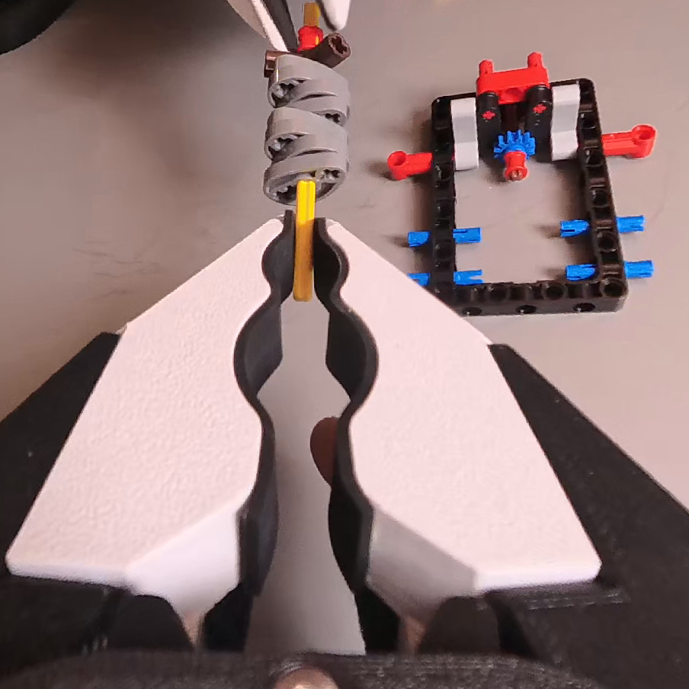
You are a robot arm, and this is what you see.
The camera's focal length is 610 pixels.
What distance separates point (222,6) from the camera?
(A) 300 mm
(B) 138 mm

A

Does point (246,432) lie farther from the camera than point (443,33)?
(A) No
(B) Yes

A

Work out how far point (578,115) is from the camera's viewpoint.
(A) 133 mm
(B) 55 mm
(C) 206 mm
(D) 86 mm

C

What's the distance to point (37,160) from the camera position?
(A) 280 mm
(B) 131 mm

A

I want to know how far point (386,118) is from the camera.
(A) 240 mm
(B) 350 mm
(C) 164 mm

A

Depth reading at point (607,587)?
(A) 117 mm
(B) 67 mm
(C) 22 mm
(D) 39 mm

B

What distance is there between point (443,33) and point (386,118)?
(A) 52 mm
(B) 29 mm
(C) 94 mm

A

